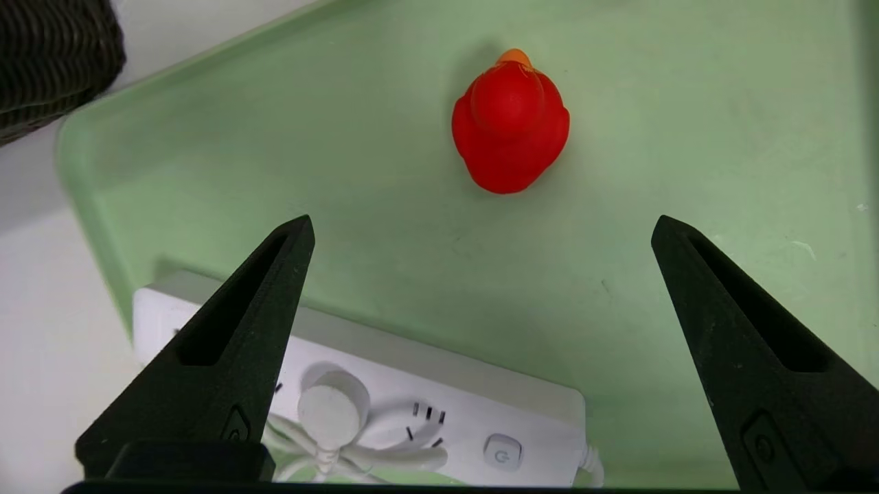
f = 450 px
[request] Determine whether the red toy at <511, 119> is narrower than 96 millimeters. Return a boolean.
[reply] True
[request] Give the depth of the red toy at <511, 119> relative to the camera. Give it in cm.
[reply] Around 15.7 centimeters.
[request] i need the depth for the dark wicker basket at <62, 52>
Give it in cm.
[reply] Around 19.9 centimeters.
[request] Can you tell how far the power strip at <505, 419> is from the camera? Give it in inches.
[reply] Around 7.7 inches.
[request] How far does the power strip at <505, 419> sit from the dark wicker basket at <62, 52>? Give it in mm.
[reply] Around 257 millimeters.
